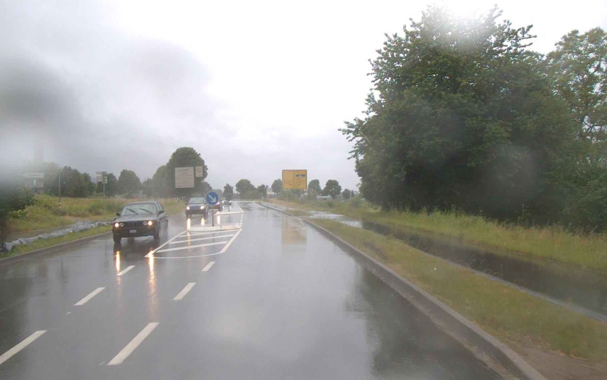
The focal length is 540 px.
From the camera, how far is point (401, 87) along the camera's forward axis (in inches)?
1421

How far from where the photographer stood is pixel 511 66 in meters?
32.3

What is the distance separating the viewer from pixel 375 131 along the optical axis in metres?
36.2

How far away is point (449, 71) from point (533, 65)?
5.79 metres

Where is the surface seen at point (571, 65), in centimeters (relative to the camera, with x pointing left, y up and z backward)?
(-1980, 874, -3999)

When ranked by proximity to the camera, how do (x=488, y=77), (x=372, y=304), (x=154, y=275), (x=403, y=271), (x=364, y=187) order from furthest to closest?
(x=364, y=187) → (x=488, y=77) → (x=154, y=275) → (x=403, y=271) → (x=372, y=304)

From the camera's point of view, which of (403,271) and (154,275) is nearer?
(403,271)

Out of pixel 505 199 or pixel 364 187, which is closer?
pixel 505 199

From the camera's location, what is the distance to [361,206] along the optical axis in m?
44.5

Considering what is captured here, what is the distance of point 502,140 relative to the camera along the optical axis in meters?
29.7

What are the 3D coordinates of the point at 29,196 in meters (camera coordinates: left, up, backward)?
(10.87, -0.25, -21.48)

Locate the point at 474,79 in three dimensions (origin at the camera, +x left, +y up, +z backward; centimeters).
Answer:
(-1006, 616, -3176)

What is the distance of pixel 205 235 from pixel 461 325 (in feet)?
63.2

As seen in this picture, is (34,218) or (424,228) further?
(34,218)

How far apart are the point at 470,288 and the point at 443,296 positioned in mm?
818

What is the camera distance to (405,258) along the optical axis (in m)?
11.7

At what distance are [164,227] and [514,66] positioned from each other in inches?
903

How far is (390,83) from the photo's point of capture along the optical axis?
3663 centimetres

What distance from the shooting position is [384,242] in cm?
1472

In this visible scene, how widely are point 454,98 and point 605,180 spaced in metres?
10.5

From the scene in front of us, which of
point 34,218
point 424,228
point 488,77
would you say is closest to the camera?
point 424,228

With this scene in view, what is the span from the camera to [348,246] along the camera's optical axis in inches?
631

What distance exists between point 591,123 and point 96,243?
37.4 metres
